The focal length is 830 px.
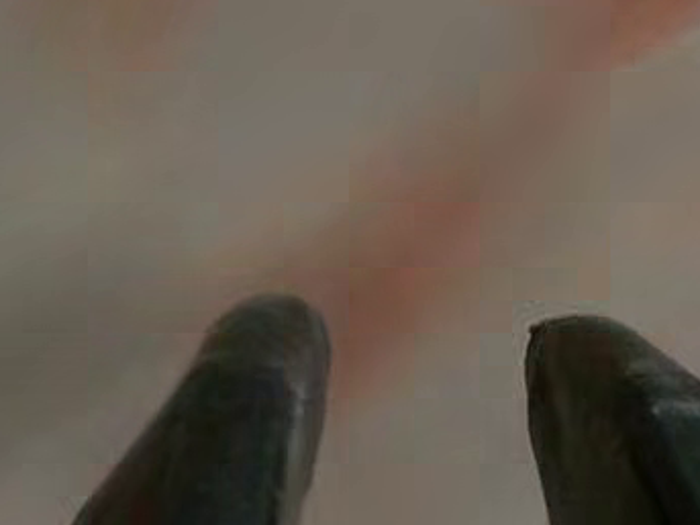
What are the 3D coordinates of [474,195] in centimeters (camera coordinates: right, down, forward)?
(2.2, -1.2, 14.8)

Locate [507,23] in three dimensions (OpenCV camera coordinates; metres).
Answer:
(0.025, -0.038, 0.133)

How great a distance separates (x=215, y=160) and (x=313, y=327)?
7.8cm

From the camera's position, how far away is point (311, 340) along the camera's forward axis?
8.0 centimetres

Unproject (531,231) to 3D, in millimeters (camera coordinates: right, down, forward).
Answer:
(33, -5, 149)

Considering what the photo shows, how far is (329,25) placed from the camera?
0.453 feet

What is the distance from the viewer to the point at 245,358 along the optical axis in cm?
7.4

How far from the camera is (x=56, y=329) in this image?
17.9cm

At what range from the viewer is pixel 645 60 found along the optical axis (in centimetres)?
13.2

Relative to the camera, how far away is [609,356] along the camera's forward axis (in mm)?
84

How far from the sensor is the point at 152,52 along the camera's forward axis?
0.476 feet

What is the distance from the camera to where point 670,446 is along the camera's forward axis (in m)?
0.066

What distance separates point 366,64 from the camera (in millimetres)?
140

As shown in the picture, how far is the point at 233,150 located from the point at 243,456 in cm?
9.7

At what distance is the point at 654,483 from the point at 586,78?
8.6 centimetres

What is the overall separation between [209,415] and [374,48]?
88 millimetres
